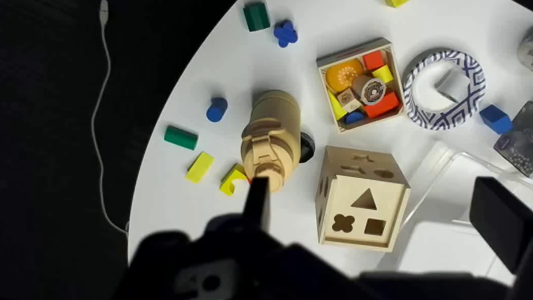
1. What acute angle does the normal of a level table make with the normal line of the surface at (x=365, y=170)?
89°
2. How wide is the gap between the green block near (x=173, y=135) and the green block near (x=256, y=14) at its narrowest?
234 millimeters
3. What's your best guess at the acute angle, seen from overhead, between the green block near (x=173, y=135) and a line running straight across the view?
23°
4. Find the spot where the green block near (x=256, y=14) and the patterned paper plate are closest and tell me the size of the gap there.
268 millimeters
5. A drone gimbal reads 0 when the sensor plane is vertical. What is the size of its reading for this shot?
66°
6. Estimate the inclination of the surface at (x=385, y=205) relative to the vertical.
89°
